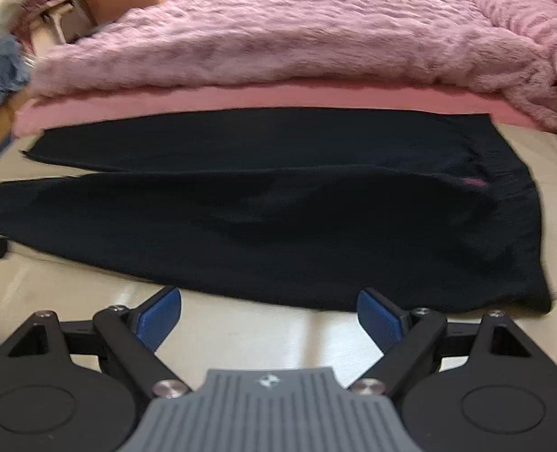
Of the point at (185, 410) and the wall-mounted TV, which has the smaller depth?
no wall-mounted TV in view

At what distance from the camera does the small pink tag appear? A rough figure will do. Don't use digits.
three hundred twenty-eight millimetres

